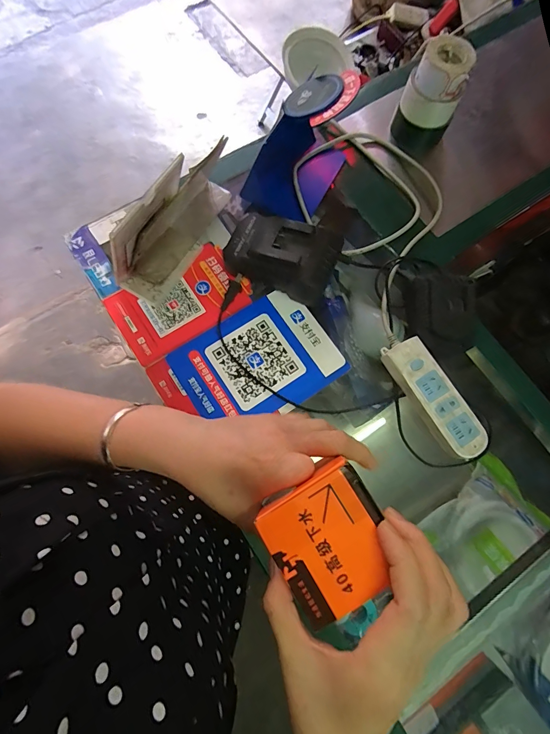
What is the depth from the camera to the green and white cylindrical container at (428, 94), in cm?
55.2
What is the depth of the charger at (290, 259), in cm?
49.6
